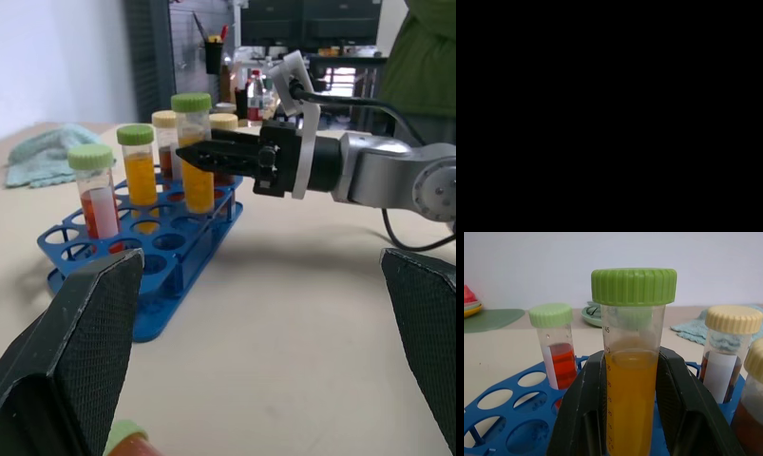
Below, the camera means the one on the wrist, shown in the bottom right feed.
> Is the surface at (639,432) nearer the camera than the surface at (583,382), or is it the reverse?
The nearer to the camera, of the surface at (639,432) and the surface at (583,382), is the surface at (583,382).
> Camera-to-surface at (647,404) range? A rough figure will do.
The picture puts the surface at (647,404) at a depth of 9cm.
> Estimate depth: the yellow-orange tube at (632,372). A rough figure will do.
The camera is separated from the yellow-orange tube at (632,372) by 8cm.
